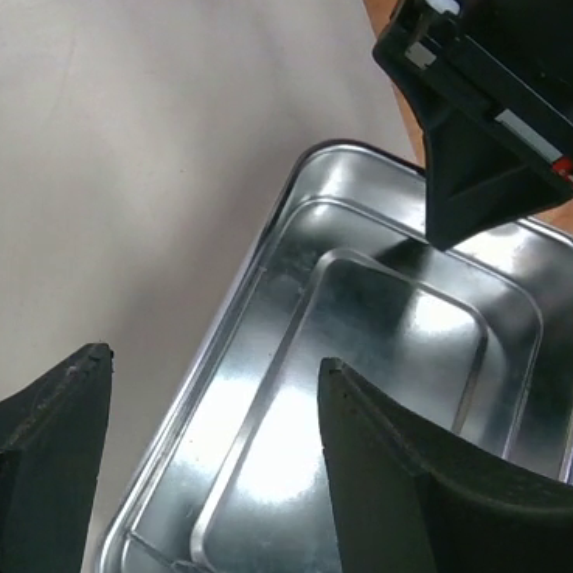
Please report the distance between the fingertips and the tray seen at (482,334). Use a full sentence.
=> From the end effector fingertips to the tray it is 20.5 centimeters.
